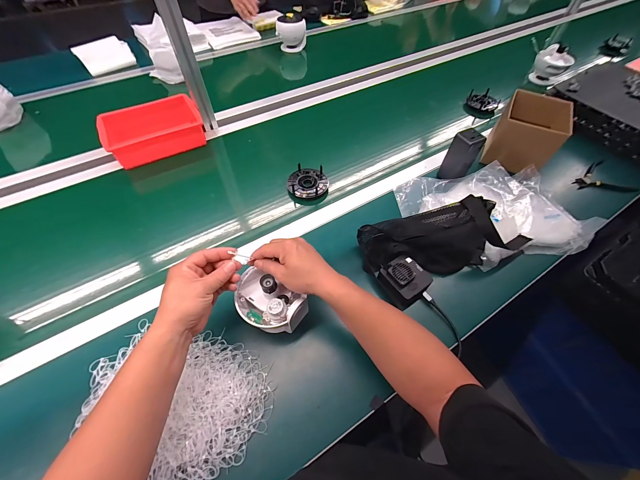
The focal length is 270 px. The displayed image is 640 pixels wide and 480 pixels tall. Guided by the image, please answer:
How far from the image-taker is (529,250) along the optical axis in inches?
22.59

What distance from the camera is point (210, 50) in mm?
1137

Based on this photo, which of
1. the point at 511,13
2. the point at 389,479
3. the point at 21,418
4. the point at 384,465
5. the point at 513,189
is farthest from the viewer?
the point at 511,13

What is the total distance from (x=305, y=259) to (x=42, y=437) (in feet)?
1.531

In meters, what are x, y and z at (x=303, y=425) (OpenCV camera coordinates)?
(-0.025, 0.281, 0.412)

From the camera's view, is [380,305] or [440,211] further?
[440,211]

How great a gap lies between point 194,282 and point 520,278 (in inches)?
22.78

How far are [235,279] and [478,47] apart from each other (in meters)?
1.225

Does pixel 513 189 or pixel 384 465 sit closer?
pixel 384 465

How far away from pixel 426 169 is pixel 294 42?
815 millimetres

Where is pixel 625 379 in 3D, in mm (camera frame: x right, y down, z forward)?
(733, 334, 652)

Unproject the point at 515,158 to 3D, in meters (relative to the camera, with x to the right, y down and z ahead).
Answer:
(0.472, -0.196, 0.655)

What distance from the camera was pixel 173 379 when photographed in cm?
34.2

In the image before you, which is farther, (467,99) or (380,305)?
(467,99)

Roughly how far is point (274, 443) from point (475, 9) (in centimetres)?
239.6

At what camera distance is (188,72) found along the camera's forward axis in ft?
2.240

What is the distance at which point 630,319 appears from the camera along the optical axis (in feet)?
1.825

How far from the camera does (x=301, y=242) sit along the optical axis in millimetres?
414

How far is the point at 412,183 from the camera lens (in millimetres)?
660

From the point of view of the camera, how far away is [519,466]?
0.227 m

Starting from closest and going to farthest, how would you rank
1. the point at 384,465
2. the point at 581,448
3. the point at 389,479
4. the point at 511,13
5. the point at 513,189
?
the point at 389,479 → the point at 384,465 → the point at 513,189 → the point at 581,448 → the point at 511,13

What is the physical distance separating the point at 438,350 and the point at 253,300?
0.286 meters

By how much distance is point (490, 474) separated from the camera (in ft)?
0.744
